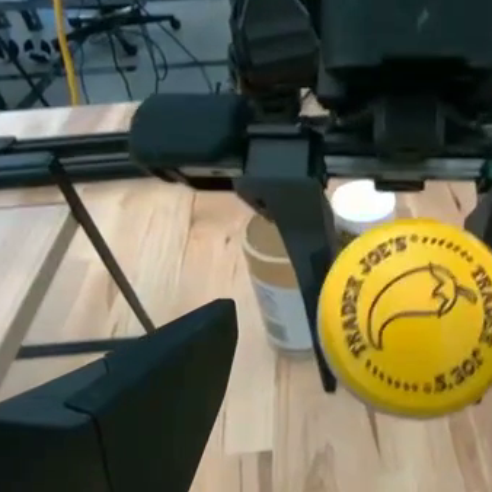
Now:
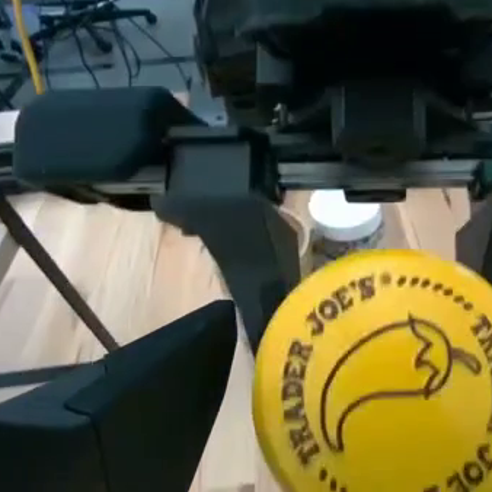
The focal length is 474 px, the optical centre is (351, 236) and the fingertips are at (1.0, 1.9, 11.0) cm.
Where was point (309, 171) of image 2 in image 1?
[349, 163]
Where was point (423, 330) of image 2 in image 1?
[438, 273]
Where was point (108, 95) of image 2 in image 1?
[203, 98]
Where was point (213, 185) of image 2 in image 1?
[279, 170]
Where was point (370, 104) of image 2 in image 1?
[404, 114]
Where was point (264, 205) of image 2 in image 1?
[317, 187]
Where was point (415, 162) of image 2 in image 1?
[434, 159]
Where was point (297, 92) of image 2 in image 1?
[347, 103]
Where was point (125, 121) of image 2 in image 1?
[218, 119]
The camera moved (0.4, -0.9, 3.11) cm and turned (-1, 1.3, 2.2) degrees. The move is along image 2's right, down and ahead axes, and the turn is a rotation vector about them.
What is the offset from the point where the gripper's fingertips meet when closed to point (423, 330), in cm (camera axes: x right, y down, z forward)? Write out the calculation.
Same point in image 1: (438, 273)
Lens distortion: small
With the camera's turn undone = (438, 273) rotated by (1, -1.3, -2.2) degrees = (428, 261)
Shift in y = 261 - 330 = -69 px
Pixels from centre = 261 - 236 = 25 px
Depth = (focal length * move down - pixels from centre * move ahead) / shift = (474 * (-0.9) - 25 * 3.11) / (-69) = (-426.6 - 77.75) / (-69) = -504.35 / (-69) = 7.3 cm
Right of the camera = (x - centre x) * depth / focal length = (423 - 351) * 7.3 / 474 = 1.1 cm
Down from the camera = (y - centre y) * depth / focal length = (330 - 236) * 7.3 / 474 = 1.4 cm
Offset = (right, down, depth) - fingertips = (1.1, 1.4, 7.3) - (1.0, 1.9, 11.0) = (0.1, -0.5, -3.7) cm
Is that point where the fingertips would close? maybe
